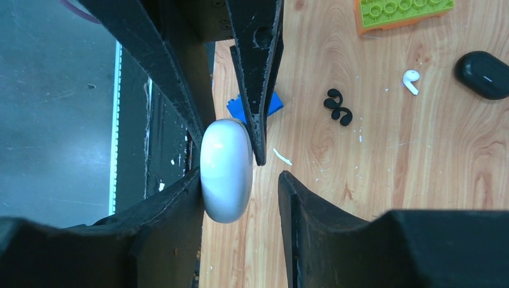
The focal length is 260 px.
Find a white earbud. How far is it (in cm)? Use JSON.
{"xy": [410, 76], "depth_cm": 31.7}
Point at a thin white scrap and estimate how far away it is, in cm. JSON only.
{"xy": [285, 160], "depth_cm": 36.1}
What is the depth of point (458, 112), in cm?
31.6
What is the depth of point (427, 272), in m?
0.030
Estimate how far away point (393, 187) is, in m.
0.335
